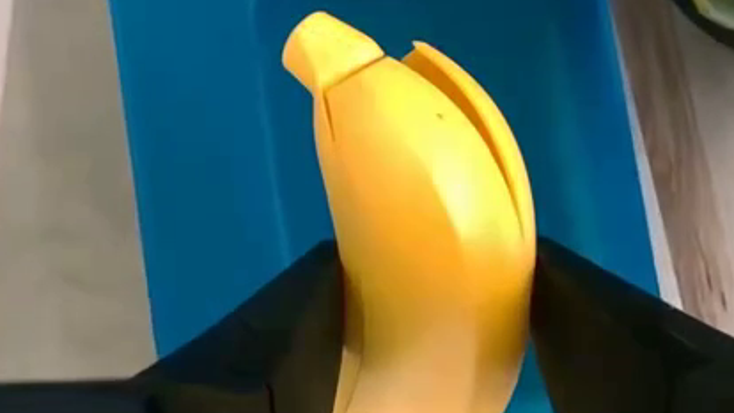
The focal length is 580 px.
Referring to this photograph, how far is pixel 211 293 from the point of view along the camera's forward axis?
7.07 inches

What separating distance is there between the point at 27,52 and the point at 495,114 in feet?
0.81

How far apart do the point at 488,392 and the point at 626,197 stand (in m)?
0.06

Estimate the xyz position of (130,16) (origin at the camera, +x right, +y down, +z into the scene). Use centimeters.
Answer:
(-6.6, -5.3, 16.0)

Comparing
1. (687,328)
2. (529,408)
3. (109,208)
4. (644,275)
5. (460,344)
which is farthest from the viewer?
(109,208)

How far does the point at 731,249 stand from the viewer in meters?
0.17

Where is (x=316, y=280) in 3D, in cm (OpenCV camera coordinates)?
(-0.7, 1.1, 8.7)

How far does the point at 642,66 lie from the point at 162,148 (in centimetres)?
15.0

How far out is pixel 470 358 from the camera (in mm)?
91

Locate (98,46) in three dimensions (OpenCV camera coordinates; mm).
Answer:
(-115, -69, 246)

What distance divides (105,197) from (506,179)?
0.677 feet

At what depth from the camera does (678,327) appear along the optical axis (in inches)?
2.73

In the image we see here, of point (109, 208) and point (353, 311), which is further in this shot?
point (109, 208)

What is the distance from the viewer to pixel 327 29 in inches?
3.70

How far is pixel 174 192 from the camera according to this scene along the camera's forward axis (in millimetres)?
170

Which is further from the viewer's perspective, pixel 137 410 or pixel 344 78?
pixel 344 78

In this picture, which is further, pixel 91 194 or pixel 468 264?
pixel 91 194

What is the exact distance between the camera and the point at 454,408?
9.5 centimetres

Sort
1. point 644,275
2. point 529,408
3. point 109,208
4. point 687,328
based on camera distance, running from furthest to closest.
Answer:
point 109,208 > point 529,408 > point 644,275 > point 687,328

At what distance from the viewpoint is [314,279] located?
87 mm

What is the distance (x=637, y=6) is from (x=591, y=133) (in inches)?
1.72

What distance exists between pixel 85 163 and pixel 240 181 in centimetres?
9.2

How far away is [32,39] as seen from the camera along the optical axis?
258mm
